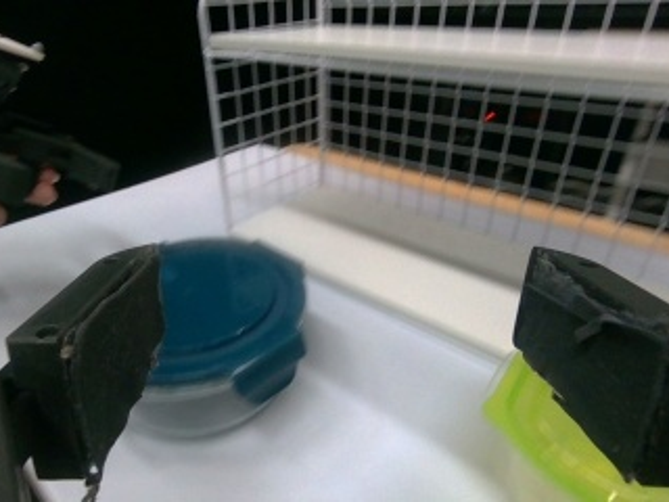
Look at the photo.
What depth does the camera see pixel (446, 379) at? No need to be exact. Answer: About 32 centimeters
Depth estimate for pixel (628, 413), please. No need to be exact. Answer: About 7 centimeters
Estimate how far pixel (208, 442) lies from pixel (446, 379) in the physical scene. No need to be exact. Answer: About 16 centimeters
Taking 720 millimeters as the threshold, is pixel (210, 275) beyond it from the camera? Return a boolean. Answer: False
